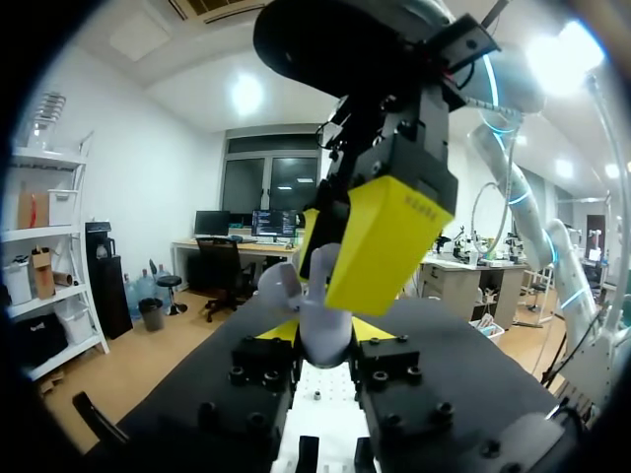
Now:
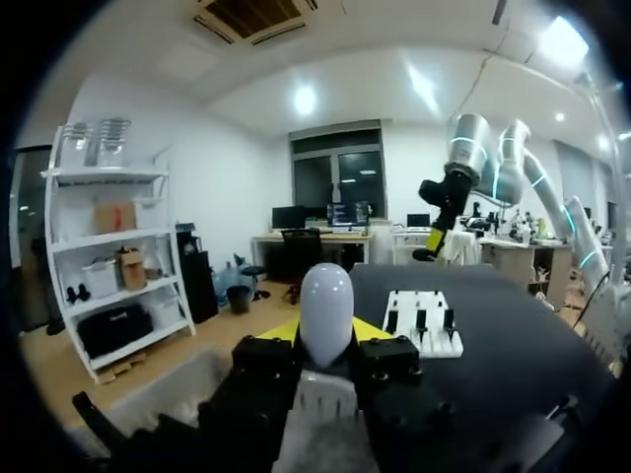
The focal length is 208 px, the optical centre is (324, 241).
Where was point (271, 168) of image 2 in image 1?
[201, 166]
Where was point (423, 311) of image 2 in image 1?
[316, 442]
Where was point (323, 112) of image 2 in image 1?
[265, 111]
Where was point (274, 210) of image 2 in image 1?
[198, 213]
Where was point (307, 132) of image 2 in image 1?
[245, 131]
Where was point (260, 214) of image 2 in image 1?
[184, 216]
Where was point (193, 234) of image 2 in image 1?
[109, 235]
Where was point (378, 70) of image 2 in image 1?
hidden
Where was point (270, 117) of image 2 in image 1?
[208, 110]
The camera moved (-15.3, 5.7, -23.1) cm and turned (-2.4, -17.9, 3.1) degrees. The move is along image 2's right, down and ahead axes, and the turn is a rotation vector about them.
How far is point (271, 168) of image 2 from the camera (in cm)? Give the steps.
Same point in image 1: (201, 166)
Lens distortion: too large to triangulate
Depth ≈ 329.4 cm
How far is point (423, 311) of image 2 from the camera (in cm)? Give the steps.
Same point in image 1: (316, 442)
Lens distortion: too large to triangulate
Depth ≈ 37.0 cm
